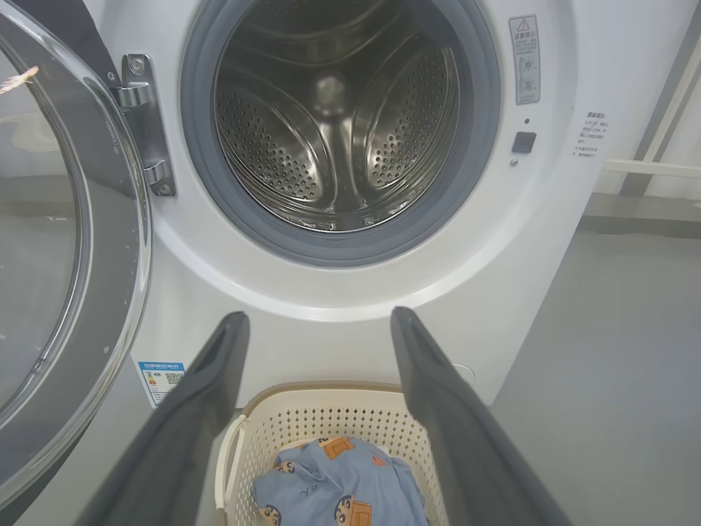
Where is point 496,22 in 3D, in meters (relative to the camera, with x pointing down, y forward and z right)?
(-0.217, 0.328, 0.132)

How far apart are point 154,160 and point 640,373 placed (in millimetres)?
915

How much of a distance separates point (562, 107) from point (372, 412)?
434 mm

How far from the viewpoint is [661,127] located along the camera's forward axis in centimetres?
125.2

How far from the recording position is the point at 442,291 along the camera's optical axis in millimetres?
479

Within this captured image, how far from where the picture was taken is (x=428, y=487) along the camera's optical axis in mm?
486

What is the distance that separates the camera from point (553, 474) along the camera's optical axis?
55.0cm

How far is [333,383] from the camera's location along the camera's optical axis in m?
0.502

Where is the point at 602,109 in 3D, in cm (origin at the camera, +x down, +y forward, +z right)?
(-15.2, 36.8, 24.9)

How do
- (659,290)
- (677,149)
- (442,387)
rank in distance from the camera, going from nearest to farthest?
(442,387) → (659,290) → (677,149)

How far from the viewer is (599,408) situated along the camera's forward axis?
2.170ft

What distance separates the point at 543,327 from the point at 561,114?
0.588 metres

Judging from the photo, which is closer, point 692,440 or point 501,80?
point 501,80

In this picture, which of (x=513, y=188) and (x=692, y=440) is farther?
(x=692, y=440)

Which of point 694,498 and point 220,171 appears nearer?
point 220,171

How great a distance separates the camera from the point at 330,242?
455mm

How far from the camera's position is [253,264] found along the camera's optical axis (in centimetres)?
44.3

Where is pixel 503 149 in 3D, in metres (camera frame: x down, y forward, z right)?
(-0.121, 0.398, 0.163)

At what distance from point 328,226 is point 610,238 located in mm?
1204

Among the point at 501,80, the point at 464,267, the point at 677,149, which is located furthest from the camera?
the point at 677,149

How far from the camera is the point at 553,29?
0.332 meters

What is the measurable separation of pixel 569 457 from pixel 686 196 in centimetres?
136.8

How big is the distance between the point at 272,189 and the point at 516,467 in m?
0.394
